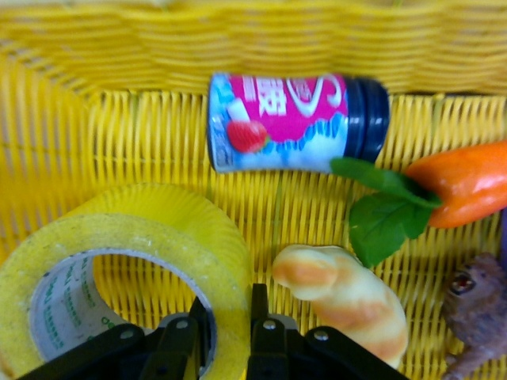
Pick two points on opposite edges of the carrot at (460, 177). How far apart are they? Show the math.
Real size ≈ 3.8 cm
Edge pixels: (454, 149), (470, 222)
Size in pixels = √((470 - 454)² + (222 - 149)²) = 75 px
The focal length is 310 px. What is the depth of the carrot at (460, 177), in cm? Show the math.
Depth = focal length × real size / size in pixels = 310 × 3.8 / 75 = 15.7 cm
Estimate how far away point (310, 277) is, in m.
0.171
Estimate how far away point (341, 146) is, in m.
0.135
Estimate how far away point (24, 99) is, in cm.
14.5
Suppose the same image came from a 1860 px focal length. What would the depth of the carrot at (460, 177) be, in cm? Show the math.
Depth = focal length × real size / size in pixels = 1860 × 3.8 / 75 = 94.2 cm
